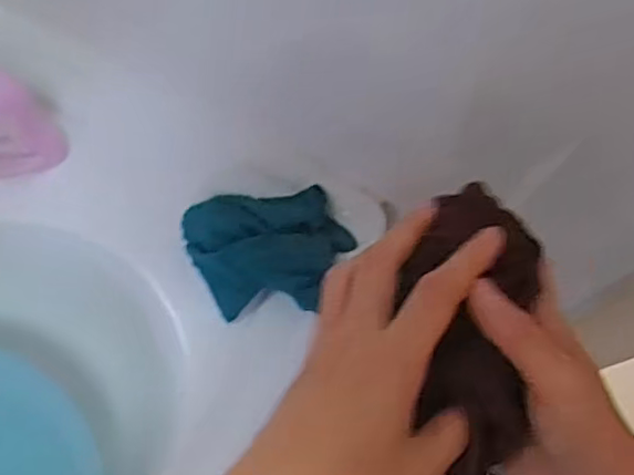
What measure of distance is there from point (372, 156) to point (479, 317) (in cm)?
30.2

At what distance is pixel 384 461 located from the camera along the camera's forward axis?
284 mm

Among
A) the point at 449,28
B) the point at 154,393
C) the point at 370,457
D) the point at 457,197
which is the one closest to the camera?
the point at 370,457

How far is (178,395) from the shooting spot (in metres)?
0.565

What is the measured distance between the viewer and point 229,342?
1.857ft

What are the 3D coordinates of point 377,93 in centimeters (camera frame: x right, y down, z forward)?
(5.1, -12.1, 58.4)

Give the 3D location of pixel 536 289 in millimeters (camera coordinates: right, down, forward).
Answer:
(107, 26, 346)

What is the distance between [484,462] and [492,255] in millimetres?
97

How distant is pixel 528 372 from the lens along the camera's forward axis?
0.997 ft

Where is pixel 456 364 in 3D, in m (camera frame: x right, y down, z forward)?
(0.065, 0.059, 0.323)

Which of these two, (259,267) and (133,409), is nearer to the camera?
(259,267)

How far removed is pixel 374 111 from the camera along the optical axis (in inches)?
23.14

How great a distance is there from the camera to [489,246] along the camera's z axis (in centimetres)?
31.9

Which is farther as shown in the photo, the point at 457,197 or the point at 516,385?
the point at 457,197

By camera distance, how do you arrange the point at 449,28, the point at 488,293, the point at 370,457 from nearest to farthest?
the point at 370,457
the point at 488,293
the point at 449,28

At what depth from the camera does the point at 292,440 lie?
0.280 meters

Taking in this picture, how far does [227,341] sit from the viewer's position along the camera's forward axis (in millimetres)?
566

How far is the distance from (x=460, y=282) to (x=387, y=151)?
11.31 inches

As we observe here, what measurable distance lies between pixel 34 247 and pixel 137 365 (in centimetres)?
14.8

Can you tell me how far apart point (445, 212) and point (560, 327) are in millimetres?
77

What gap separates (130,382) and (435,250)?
388 millimetres

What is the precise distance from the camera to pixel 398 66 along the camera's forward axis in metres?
0.570
